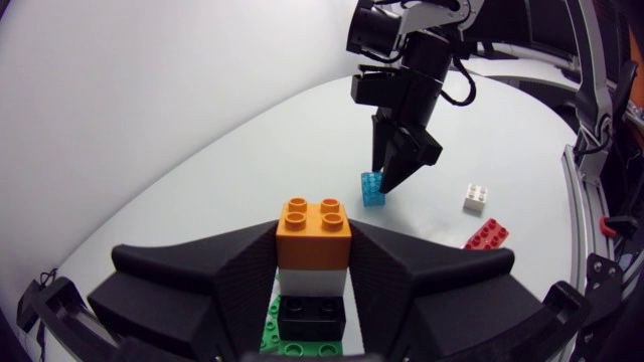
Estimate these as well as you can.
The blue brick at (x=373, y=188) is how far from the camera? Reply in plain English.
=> About 30.3cm from the camera.
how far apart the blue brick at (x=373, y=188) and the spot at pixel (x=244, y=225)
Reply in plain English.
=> Around 20.9cm, point to point.
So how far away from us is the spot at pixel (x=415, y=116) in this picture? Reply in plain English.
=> Depth: 23.0cm.
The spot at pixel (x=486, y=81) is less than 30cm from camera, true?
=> No
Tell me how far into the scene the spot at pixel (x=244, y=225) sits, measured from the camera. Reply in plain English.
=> I'd say 34.7cm.
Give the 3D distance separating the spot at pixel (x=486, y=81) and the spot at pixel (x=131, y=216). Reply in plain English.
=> Estimated: 120.7cm.
